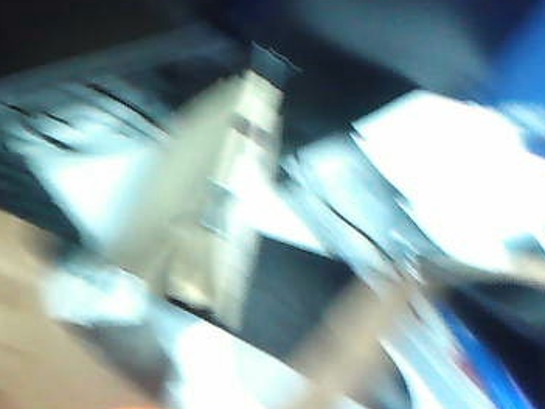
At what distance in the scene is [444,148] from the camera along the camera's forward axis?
765 mm

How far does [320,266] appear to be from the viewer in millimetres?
754

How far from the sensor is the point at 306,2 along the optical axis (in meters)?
0.655

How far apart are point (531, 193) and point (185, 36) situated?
40.9cm

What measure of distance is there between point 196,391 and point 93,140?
0.277 m

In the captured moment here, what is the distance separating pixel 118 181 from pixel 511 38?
46.0cm

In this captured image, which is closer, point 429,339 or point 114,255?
point 114,255

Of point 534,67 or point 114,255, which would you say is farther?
point 534,67

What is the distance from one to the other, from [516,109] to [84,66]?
528 millimetres

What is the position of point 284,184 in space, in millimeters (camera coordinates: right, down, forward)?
(14, -23, 812)

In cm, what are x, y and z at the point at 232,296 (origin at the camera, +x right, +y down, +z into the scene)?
(-3.7, 8.3, 63.9)

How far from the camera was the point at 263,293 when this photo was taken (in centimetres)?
69.5

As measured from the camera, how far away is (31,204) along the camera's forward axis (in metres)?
0.576

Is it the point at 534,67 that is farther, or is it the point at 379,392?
the point at 534,67

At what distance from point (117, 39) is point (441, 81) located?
42.3 centimetres

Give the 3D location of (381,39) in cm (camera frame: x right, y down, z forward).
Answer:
(11.2, -17.1, 73.9)

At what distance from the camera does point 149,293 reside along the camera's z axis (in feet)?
1.977

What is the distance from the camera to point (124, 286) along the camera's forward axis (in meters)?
0.597

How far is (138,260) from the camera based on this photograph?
583 millimetres

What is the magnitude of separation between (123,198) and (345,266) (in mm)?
252

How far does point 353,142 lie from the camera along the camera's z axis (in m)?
0.839
